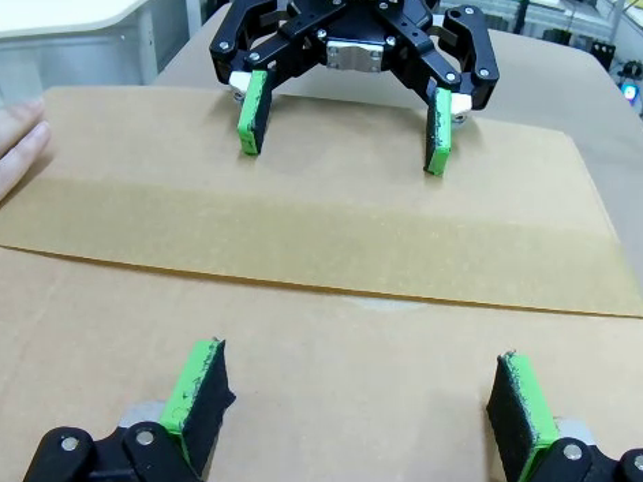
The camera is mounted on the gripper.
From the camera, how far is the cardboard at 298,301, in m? 0.173 m
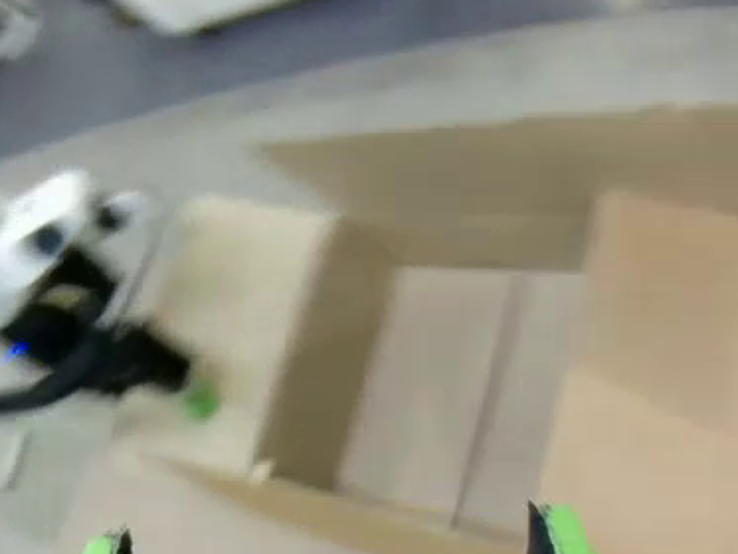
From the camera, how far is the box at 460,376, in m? 0.581 m
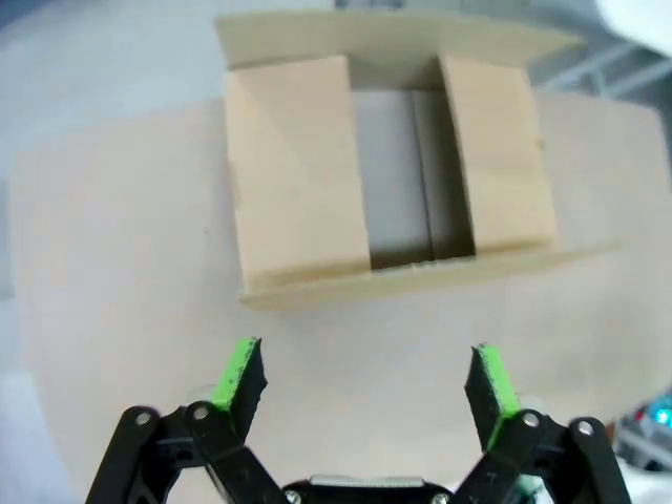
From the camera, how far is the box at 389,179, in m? 0.481 m
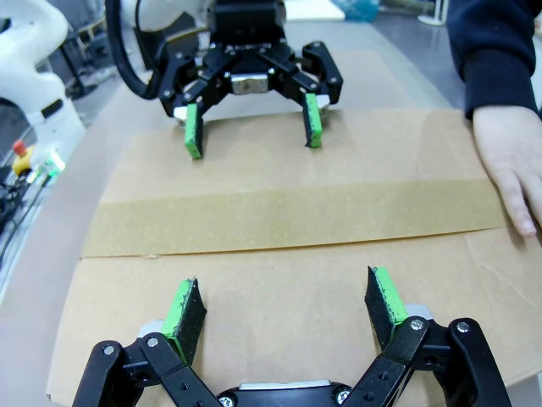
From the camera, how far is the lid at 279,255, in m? 0.165 m
